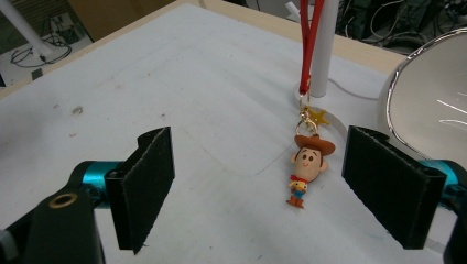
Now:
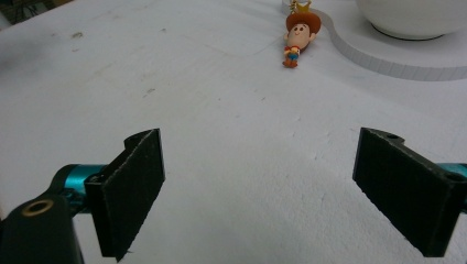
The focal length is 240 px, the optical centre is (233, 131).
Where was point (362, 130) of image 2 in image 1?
on the gripper
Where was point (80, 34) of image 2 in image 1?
[81, 110]
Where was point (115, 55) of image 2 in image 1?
[110, 150]
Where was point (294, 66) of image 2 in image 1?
[300, 207]
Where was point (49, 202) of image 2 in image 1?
on the gripper
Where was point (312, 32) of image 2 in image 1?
[324, 156]
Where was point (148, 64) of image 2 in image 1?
hidden
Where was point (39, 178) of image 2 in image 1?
out of view
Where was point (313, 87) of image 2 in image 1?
[319, 247]
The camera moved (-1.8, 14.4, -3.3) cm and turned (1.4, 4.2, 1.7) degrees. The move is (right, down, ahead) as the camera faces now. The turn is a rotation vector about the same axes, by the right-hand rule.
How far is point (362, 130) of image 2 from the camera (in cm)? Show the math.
In image 1: it moves with the camera, so can't triangulate
Depth by eye ~ 9.4 cm
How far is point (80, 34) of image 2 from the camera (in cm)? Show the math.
In image 1: (81, 110)
Lens distortion: small
Corrected for the turn = (81, 110) rotated by (-1.4, -4.2, -1.7) degrees = (55, 120)
Shift in y = 120 - 34 = 86 px
Pixels from centre = 120 - 131 = -11 px
Depth = (focal length * move down - pixels from centre * move ahead) / shift = (240 * 14.4 - (-11) * (-3.3)) / 86 = (3456 - 36.3) / 86 = 3419.7 / 86 = 39.8 cm
